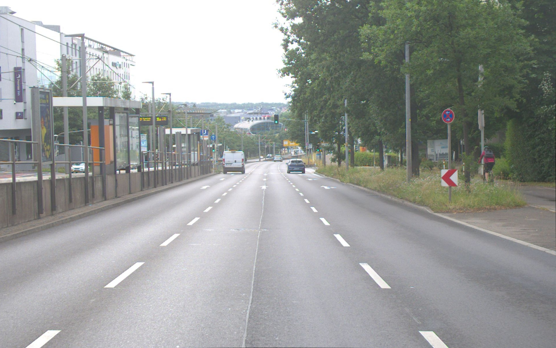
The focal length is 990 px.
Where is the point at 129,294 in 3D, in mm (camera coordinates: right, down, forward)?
(-1680, 1407, 11328)

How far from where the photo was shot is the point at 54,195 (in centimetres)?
2452

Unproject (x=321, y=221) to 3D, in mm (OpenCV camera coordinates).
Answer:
(1143, 1284, 25248)

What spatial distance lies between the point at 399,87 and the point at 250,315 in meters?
32.6

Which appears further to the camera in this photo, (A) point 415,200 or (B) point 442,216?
(A) point 415,200

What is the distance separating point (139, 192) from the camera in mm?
39039

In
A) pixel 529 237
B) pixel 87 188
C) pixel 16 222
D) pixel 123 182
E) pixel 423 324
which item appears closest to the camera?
pixel 423 324

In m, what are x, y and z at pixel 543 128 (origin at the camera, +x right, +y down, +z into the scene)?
(11.84, -1.83, 43.92)

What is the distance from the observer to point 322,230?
21.5 meters

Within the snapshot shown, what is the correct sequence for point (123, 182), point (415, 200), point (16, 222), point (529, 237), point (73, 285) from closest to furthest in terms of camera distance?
point (73, 285) < point (529, 237) < point (16, 222) < point (415, 200) < point (123, 182)

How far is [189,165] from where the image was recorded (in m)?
61.4

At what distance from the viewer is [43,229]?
21.0 meters

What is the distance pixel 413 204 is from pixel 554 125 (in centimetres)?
1278

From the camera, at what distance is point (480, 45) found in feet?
97.3

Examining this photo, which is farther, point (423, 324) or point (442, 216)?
point (442, 216)

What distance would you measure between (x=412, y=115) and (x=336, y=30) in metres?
4.77

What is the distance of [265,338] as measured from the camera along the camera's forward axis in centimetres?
868

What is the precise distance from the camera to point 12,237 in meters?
18.5

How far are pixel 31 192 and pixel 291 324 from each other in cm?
1431

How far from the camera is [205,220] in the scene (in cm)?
2538

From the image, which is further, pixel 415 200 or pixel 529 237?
pixel 415 200

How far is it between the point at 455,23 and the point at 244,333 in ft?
76.2

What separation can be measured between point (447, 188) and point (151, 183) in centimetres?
1622
